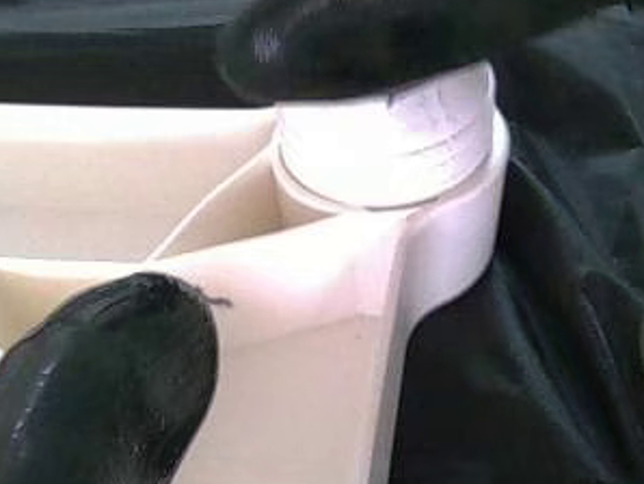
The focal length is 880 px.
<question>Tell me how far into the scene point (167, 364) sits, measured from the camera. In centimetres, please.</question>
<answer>Estimated at 8.6 cm.</answer>
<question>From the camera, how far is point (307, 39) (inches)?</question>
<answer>Approximately 5.5 in.</answer>
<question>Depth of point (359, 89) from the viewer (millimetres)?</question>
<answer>Looks like 145 mm.</answer>
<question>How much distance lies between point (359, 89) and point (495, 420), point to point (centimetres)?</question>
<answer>Roughly 6.9 cm in a straight line.</answer>
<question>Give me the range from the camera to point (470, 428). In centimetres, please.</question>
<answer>About 16.5 cm.</answer>
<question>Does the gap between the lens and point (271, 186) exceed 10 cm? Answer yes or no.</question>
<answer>yes</answer>
